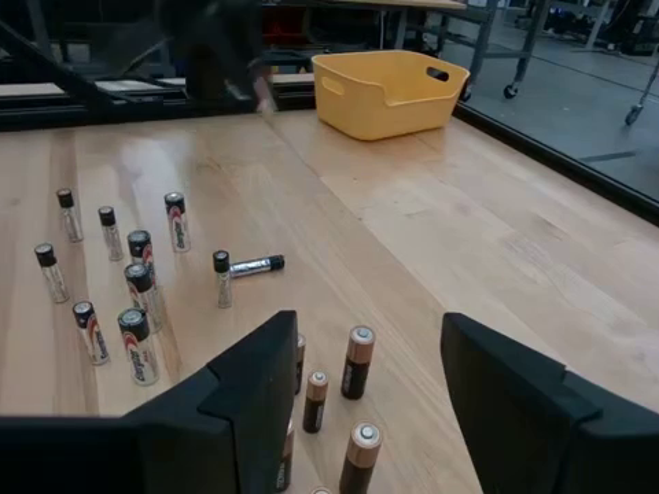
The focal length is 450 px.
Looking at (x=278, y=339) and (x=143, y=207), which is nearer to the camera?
(x=278, y=339)

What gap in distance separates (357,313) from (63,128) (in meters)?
0.447

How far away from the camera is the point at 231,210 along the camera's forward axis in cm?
41.8

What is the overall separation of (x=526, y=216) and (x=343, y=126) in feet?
0.843

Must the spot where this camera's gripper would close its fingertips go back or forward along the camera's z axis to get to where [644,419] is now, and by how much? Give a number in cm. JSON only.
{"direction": "back", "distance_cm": 5.0}

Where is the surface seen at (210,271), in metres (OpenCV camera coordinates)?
(-0.092, 0.019, 0.344)

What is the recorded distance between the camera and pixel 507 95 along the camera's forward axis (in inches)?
151.44

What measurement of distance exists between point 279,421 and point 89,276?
0.294 m

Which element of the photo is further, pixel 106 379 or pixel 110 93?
pixel 110 93

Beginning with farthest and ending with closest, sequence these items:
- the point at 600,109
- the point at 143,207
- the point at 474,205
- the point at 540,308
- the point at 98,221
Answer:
the point at 600,109 > the point at 474,205 > the point at 143,207 > the point at 98,221 > the point at 540,308

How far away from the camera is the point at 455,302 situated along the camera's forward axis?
339 mm

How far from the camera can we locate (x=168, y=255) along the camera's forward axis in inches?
13.93

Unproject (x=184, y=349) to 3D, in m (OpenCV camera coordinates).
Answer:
(-0.091, 0.064, 0.279)

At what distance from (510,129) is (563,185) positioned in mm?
130

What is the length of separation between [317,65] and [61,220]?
36.5cm

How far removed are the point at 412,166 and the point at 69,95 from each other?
439 mm

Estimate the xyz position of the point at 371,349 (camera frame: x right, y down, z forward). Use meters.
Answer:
(0.022, 0.055, 0.237)

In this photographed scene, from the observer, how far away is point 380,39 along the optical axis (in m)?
3.149

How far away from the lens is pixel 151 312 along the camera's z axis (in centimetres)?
27.8

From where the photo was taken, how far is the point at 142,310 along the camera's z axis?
23.4cm

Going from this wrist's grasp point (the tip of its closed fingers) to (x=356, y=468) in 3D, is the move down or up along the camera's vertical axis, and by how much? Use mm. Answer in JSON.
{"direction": "down", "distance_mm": 78}

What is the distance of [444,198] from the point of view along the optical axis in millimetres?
477

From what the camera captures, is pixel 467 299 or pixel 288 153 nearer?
pixel 467 299

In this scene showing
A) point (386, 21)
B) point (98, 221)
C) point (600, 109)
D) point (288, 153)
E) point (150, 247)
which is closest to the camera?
point (150, 247)

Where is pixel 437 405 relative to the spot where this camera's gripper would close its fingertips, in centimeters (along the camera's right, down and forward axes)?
(5.3, 7.4, 15.1)

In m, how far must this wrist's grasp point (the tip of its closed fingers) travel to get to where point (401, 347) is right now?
0.196

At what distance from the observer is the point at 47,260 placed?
0.280m
